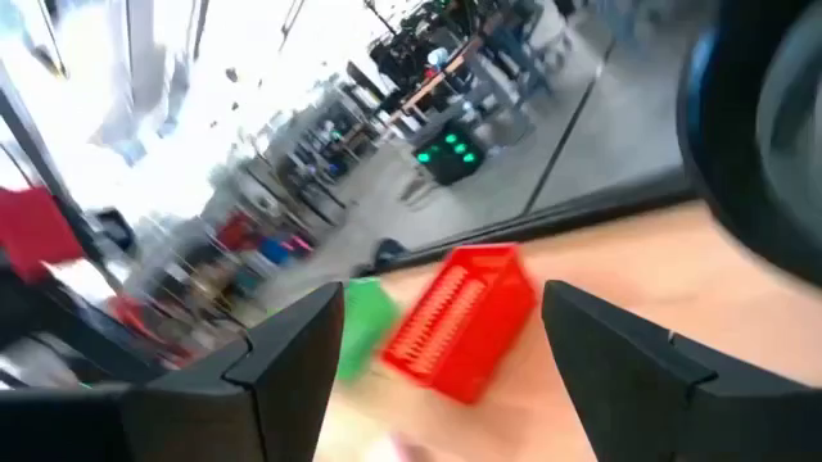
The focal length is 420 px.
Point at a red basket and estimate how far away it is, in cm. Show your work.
Location: (472, 320)
Edge pixels: (425, 384), (510, 244)
Apparent size = sqrt((510 - 425)**2 + (384 - 244)**2) = 164 px
Actual size ~ 14.6 cm
Depth = focal length * actual size / apparent size = 420 * 14.6 / 164 = 37.4 cm
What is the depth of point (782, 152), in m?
0.147
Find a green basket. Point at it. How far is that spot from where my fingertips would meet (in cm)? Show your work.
Where the fingertips would meet: at (449, 299), depth ~ 10.9 cm
Green basket: at (373, 313), depth ~ 60.6 cm
Forward = object depth - fingertip depth = 60.6 - 10.9 = 49.7 cm
Right of the fingertips ~ -6.3 cm
Down from the fingertips ~ 10.6 cm
Total distance = sqrt(forward**2 + right**2 + down**2) = sqrt(49.7**2 + (-6.3)**2 + 10.6**2) = 51.2 cm
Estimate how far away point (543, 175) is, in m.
2.636
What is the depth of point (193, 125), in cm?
453.2
